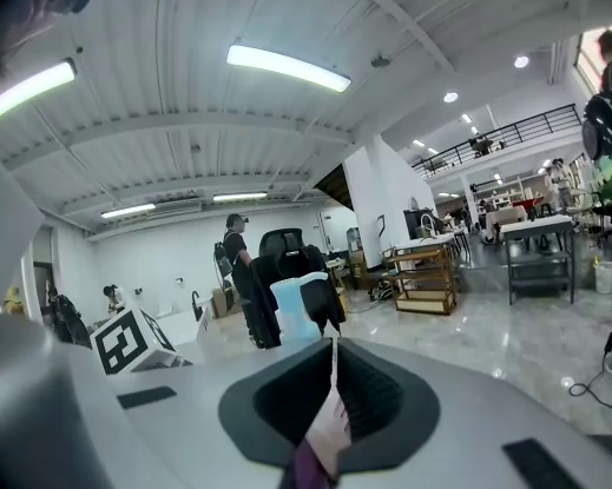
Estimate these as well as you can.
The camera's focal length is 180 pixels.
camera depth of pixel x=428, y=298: 1.8 meters
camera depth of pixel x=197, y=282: 4.4 meters
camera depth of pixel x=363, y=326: 1.9 meters
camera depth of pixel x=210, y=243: 4.6 meters
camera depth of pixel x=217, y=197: 3.7 meters
